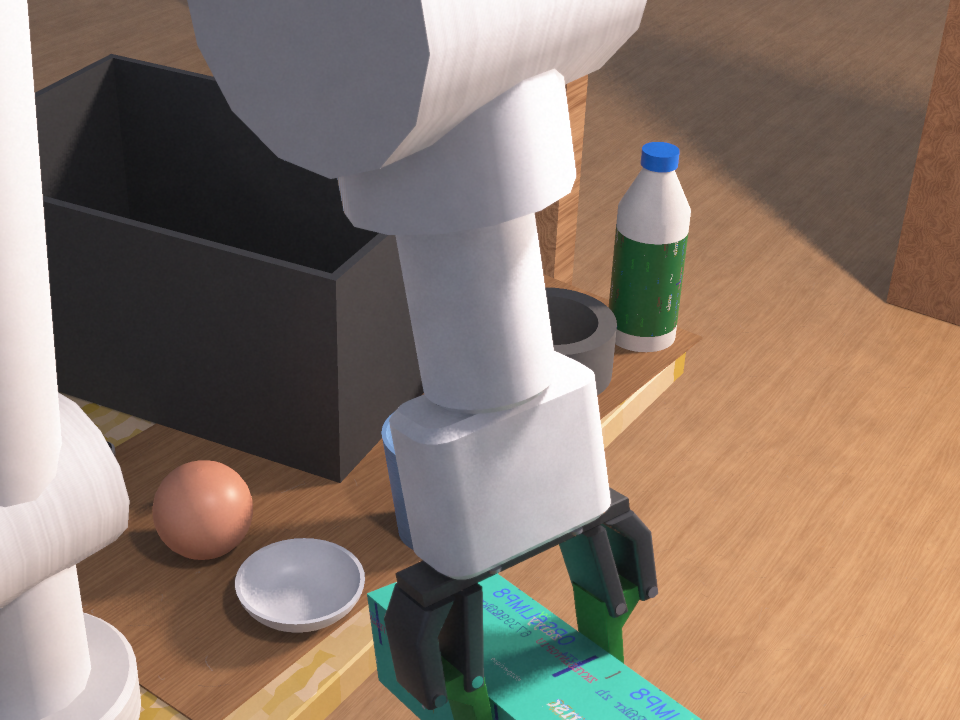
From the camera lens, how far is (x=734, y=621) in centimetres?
223.1

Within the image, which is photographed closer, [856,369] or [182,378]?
[182,378]

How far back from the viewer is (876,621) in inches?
88.27

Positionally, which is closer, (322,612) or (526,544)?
(526,544)

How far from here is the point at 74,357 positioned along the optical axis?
1.134m

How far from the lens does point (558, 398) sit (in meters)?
0.483

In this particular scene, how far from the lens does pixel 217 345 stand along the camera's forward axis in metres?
1.060

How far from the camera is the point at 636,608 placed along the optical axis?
2.249m

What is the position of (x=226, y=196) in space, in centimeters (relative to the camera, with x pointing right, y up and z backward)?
(-22.9, 14.8, -132.5)

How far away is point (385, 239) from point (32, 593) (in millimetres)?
372

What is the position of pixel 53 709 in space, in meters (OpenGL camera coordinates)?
(-0.240, -0.197, -0.828)

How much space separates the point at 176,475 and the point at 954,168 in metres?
2.233

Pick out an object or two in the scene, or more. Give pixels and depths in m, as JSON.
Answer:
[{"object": "bottle", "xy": [650, 253], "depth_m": 1.189}]

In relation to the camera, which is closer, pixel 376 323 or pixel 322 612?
pixel 322 612

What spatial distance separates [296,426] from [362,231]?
0.878ft

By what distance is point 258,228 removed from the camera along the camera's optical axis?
4.355 ft

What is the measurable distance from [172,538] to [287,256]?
42.1 cm

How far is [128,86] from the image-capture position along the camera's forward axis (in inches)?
51.68
